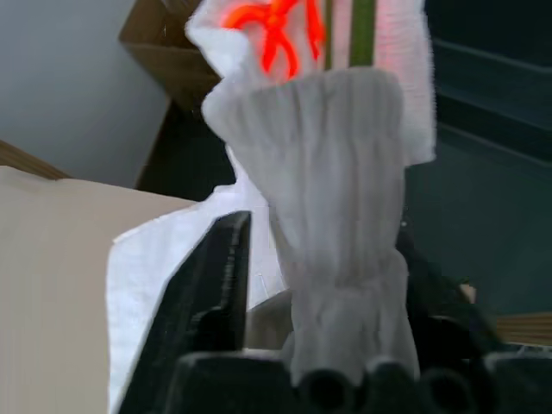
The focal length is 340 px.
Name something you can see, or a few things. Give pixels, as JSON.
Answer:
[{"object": "gathered waistband", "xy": [332, 172]}, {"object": "green wire hanger", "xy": [362, 35]}]

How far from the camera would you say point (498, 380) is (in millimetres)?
55

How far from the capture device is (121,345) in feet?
0.962

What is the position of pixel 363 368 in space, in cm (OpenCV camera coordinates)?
(1.7, 3.0, 6.3)

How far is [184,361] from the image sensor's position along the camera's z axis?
0.189 feet

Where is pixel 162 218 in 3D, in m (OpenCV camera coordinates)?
(-0.108, 0.011, 0.335)

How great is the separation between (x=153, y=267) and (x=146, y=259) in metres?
0.014

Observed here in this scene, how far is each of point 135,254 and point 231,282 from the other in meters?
0.292

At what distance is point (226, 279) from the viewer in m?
0.065

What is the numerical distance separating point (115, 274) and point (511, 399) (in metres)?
0.333

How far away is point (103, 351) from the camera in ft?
0.977

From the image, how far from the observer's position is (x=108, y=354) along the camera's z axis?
295 mm

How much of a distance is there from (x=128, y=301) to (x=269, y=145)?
0.951ft

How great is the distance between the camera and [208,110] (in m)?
0.080

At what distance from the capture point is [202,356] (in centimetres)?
5.8
